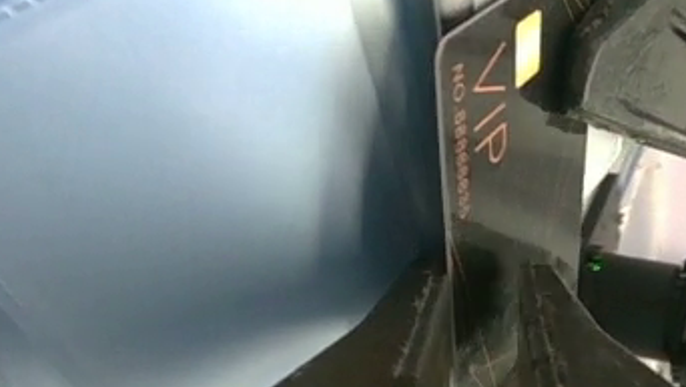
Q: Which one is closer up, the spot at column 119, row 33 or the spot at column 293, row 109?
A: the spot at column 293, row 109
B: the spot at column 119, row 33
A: B
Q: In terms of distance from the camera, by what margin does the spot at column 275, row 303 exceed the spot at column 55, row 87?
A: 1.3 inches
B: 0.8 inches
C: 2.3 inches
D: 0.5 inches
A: A
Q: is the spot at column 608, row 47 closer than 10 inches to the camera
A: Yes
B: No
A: A
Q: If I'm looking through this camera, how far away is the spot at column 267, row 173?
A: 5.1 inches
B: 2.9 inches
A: A
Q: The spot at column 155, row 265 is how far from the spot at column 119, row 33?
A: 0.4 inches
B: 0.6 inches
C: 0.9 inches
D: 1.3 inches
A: D
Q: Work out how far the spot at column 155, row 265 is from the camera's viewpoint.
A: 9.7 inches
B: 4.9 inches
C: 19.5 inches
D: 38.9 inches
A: B
